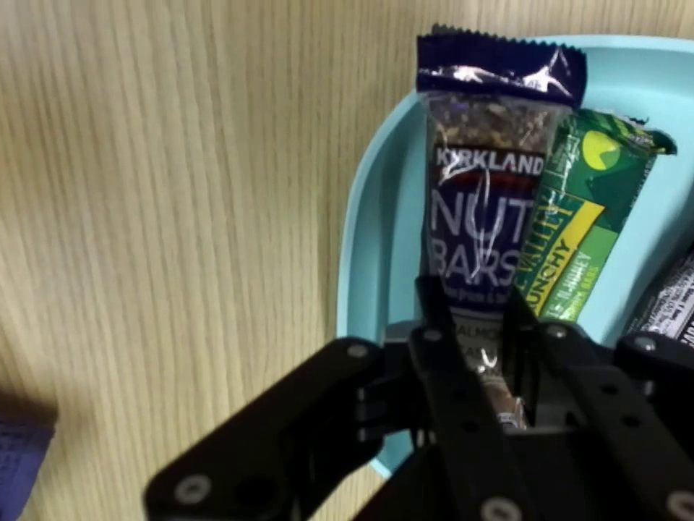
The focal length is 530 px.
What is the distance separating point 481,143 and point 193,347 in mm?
147

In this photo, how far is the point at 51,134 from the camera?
19.0 cm

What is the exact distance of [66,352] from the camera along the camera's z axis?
0.22 meters

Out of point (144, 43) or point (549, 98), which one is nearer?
point (549, 98)

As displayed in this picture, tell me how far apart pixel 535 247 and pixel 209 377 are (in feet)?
0.47

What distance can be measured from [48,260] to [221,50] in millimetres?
104

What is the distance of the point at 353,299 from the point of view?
189mm

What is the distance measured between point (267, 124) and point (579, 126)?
0.353 feet

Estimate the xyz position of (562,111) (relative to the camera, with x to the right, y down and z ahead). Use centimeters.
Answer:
(5.6, -3.9, 13.4)

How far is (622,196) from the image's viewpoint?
0.18 m

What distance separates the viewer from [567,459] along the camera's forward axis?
0.283 feet

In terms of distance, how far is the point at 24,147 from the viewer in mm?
191

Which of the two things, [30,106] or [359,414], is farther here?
[30,106]

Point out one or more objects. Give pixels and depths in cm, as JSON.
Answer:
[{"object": "nut bar", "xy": [483, 181], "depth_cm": 14.0}, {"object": "green granola bar", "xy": [585, 225], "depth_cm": 17.9}]

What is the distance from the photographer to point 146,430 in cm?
23.6

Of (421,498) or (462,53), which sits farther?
(462,53)

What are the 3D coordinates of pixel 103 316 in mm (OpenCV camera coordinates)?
(-97, 22, 216)

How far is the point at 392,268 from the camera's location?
21.1 centimetres
